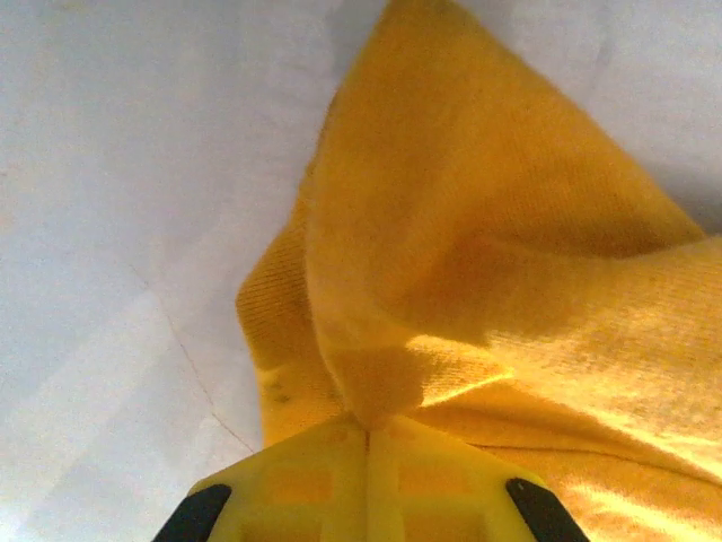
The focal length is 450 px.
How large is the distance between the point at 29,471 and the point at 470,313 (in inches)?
5.49

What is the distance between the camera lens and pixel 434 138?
7.1 centimetres

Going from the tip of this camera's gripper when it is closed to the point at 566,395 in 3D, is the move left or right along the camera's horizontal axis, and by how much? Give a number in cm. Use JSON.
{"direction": "right", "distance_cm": 3.5}

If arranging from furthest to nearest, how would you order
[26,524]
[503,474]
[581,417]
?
[26,524] → [581,417] → [503,474]

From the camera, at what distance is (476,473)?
0.216 ft

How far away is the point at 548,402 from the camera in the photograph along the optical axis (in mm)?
85

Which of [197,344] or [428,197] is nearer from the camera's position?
[428,197]

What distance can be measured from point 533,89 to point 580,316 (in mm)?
37

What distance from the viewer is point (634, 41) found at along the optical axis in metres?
0.069

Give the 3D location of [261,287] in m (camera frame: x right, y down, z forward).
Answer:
(-0.020, 0.003, 0.088)

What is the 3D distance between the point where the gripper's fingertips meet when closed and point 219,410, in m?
0.042

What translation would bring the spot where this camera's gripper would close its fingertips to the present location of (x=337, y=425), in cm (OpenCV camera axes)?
(-0.6, -0.6, -1.0)

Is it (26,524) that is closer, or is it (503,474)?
(503,474)

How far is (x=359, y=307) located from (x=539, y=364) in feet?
0.106

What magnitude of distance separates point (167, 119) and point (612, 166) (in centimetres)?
7.8

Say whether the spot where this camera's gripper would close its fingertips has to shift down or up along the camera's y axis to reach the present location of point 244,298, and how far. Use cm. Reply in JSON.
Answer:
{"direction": "up", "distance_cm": 2.9}

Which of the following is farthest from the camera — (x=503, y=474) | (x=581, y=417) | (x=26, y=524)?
(x=26, y=524)

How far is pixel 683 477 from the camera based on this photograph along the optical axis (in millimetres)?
90

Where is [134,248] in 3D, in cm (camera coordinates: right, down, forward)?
(-4.8, -0.5, 9.4)

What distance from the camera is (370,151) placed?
0.073 m

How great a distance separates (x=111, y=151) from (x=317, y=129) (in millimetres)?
41

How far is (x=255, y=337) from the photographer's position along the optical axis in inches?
3.60

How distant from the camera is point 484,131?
0.232 feet

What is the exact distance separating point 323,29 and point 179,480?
121mm

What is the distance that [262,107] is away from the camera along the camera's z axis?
3.10 inches

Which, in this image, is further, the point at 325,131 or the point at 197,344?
the point at 197,344

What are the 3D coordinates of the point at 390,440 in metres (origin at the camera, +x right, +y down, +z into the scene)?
(0.005, 0.029, 0.076)
